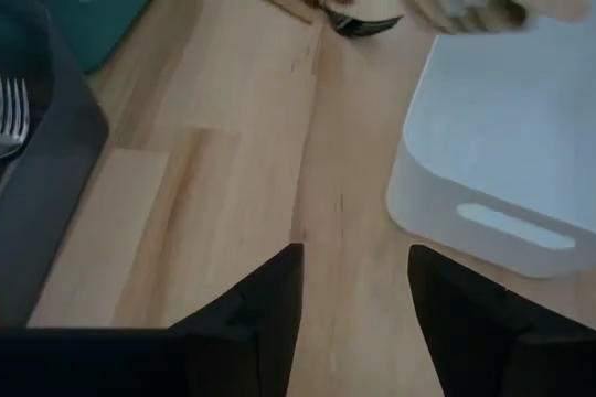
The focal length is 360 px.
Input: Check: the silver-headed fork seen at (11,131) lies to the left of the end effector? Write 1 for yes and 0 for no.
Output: 1
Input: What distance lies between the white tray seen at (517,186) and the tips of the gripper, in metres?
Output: 0.205 m
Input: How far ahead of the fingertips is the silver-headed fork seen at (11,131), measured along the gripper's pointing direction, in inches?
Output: 6.0 in
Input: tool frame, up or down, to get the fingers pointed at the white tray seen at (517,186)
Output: down
